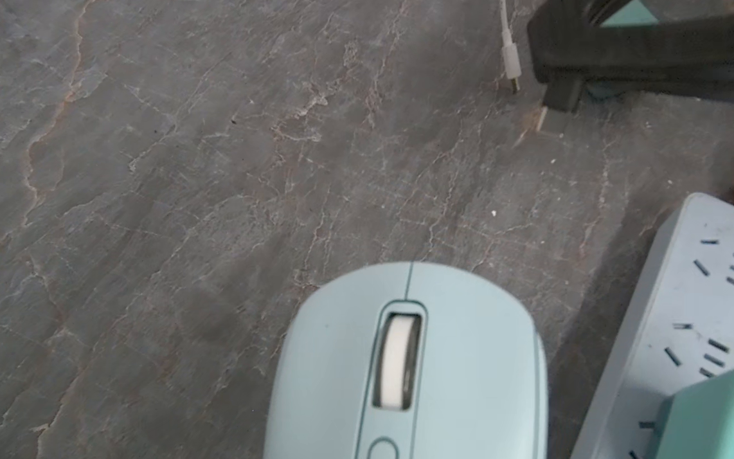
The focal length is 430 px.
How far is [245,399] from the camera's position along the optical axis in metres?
0.187

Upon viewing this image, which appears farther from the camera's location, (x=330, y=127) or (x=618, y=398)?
(x=330, y=127)

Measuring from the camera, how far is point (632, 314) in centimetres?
18.1

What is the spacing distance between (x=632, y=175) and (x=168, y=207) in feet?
0.815

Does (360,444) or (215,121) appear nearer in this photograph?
(360,444)

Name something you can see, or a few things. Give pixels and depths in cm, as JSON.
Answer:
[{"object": "blue power strip", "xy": [671, 332], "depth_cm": 16.4}, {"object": "wireless mouse", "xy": [404, 438], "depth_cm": 7.2}]

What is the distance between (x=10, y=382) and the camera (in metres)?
0.197

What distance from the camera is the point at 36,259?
22.6 centimetres

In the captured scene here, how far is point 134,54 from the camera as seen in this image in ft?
0.960

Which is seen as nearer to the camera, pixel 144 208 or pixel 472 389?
pixel 472 389

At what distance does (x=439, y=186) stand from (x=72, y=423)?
201mm

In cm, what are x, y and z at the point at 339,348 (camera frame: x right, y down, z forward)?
(-0.5, 2.2, 8.5)

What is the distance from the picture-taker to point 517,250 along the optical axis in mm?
215

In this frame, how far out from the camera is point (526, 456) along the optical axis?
71 millimetres

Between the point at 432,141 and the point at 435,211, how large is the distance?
0.043m

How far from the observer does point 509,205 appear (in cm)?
22.8

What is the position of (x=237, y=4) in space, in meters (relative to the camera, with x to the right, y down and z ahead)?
(-0.083, -0.135, 0.310)

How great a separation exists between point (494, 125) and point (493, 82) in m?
0.031
